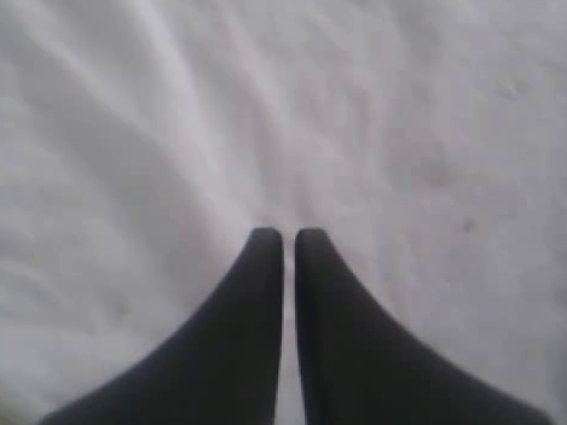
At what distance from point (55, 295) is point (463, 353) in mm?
149

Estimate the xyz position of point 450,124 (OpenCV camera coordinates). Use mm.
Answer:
(64, -34, 226)

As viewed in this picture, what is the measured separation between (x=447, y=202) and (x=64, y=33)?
0.484ft

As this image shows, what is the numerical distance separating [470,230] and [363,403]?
17.8cm

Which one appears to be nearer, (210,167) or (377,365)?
(377,365)

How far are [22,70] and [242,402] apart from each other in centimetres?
15.2

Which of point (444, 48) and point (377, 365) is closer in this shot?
point (377, 365)

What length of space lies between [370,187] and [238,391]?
0.159 metres

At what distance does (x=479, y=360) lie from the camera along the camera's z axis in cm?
23.6

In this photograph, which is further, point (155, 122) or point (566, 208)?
point (566, 208)

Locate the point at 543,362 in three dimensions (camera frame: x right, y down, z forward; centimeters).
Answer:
(10.3, 5.9, 24.2)

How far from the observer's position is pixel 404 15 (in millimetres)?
217

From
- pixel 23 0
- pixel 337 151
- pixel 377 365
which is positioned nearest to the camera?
pixel 377 365

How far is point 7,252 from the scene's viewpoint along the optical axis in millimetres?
193

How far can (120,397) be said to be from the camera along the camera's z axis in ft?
0.213

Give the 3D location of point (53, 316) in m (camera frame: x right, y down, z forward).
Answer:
(-0.073, 0.033, 0.197)

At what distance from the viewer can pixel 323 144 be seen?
0.213 metres

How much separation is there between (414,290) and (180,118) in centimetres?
10.7

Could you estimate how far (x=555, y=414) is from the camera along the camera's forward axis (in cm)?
24.5

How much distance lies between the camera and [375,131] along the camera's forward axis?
0.218m

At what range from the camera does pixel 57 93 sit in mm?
184

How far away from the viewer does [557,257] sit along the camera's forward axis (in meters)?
0.241

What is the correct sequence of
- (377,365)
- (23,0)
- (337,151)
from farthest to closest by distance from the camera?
(337,151)
(23,0)
(377,365)
